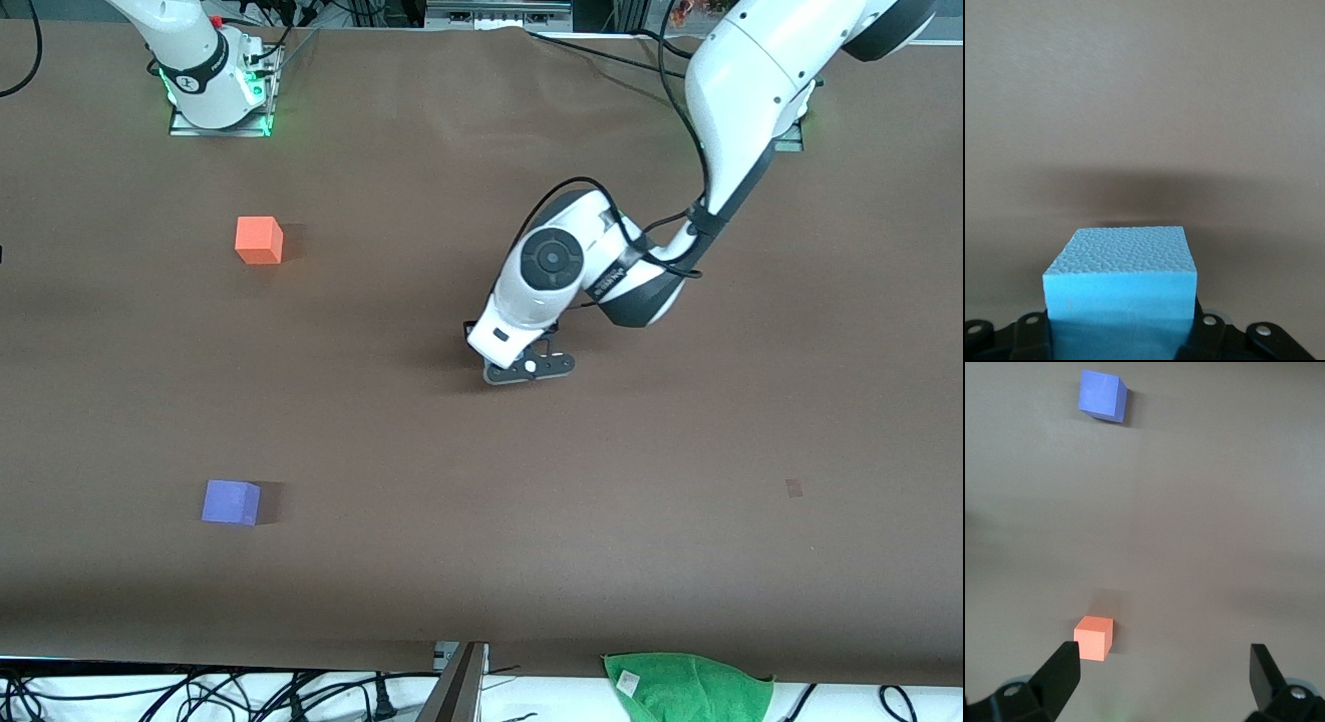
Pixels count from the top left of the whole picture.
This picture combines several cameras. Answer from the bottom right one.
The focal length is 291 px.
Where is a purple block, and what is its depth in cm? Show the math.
Position in the image: (1103, 396)
Edge pixels: (1079, 393), (1126, 400)
Size in pixels = sqrt((1126 - 1079)**2 + (400 - 393)**2) = 48 px
Physical size ~ 7.7 cm
Depth = focal length * physical size / size in pixels = 291 * 7.7 / 48 = 46.7 cm
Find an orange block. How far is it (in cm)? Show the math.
Position in the image: (1093, 637)
Edge pixels: (1090, 660), (1095, 617)
Size in pixels = sqrt((1095 - 1090)**2 + (660 - 617)**2) = 43 px
Physical size ~ 8.4 cm
Depth = focal length * physical size / size in pixels = 291 * 8.4 / 43 = 56.8 cm
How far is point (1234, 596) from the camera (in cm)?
59.6
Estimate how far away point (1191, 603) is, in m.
0.600
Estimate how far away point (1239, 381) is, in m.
0.511
